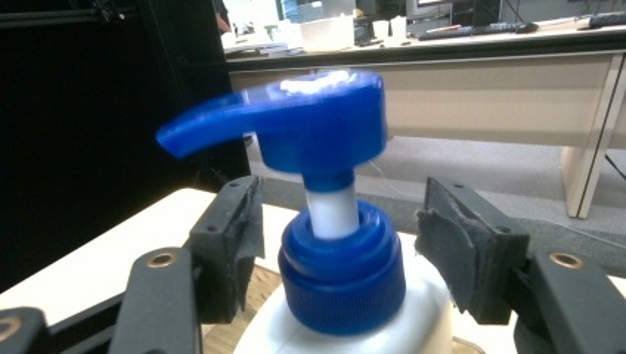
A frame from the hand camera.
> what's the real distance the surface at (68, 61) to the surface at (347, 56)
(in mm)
Somewhere around 987 millimetres.
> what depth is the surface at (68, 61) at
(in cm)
That's 113.2 centimetres.
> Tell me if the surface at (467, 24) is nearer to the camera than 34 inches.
No
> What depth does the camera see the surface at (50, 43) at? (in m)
Its depth is about 1.083 metres.
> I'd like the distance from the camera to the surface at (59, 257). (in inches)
Maybe 47.4 inches.
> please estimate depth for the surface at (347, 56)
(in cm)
Close to 107.9 centimetres.
